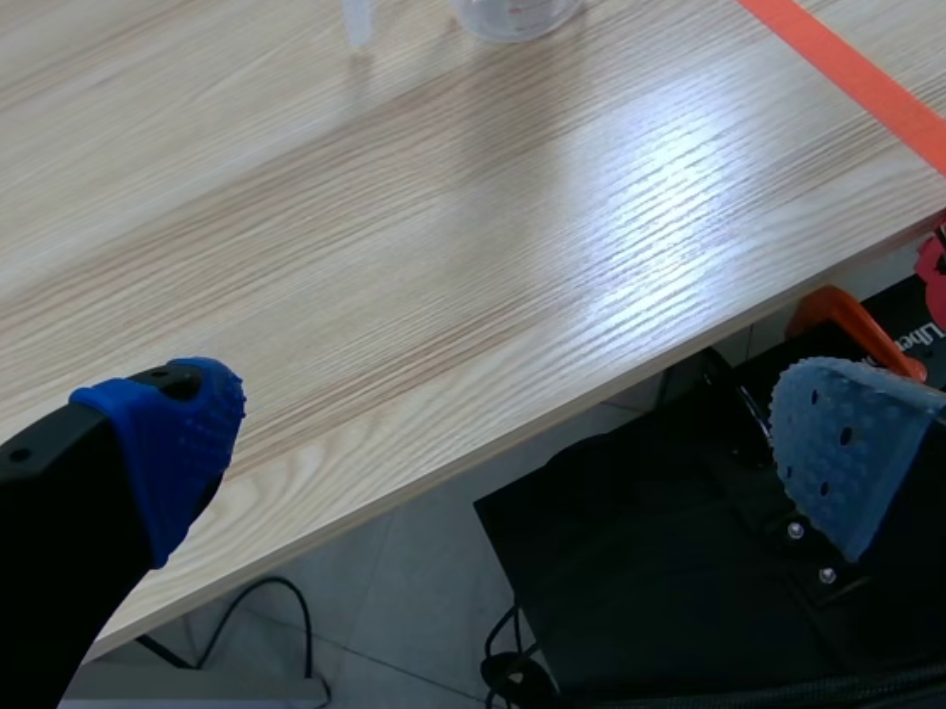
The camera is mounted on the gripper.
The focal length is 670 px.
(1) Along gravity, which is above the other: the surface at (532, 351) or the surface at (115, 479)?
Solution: The surface at (115, 479)
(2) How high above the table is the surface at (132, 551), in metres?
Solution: 0.170 meters
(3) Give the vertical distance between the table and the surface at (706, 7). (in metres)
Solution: 0.000 meters
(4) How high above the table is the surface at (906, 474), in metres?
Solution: 0.159 meters
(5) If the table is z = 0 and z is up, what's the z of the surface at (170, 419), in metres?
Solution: 0.173 meters
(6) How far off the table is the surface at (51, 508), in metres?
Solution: 0.187 meters
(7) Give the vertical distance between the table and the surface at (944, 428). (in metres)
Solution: 0.167 meters
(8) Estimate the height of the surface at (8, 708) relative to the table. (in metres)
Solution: 0.182 meters
